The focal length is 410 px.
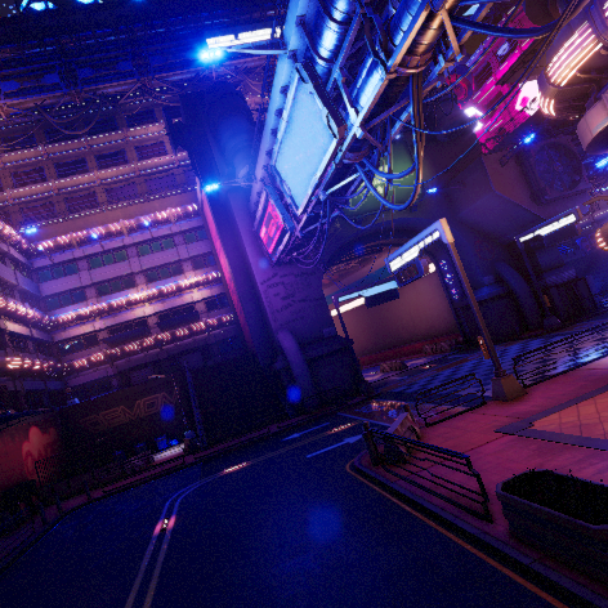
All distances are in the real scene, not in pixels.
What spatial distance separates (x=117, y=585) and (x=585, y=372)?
17.0m

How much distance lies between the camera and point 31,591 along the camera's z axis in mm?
11553

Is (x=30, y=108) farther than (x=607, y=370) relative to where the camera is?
Yes

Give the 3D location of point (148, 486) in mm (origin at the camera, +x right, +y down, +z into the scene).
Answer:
(-8550, 10012, 21682)

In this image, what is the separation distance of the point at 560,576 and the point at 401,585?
2.40 m

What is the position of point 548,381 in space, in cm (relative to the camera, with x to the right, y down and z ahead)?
(929, 303, 1638)

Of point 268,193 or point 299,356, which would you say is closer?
point 268,193

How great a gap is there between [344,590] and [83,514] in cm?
1830

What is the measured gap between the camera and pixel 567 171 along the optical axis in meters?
31.3

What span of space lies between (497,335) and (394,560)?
30.2 meters

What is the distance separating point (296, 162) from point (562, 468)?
48.8 ft

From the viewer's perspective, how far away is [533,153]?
30.7m

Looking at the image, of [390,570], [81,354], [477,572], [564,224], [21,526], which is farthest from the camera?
[81,354]

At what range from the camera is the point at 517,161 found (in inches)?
1236

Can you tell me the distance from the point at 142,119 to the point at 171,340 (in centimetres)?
3106

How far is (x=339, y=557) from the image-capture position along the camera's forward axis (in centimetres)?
835

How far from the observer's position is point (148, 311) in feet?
134

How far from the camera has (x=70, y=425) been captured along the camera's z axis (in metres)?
33.5

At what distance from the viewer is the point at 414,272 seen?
19508 mm

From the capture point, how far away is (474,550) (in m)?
7.25

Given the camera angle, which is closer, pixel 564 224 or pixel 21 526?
pixel 21 526

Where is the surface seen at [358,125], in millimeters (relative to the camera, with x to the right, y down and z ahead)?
(1806, -6048, 14453)

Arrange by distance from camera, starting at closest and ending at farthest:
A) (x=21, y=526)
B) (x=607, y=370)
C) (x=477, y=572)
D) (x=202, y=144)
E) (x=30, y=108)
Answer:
(x=477, y=572), (x=607, y=370), (x=21, y=526), (x=202, y=144), (x=30, y=108)
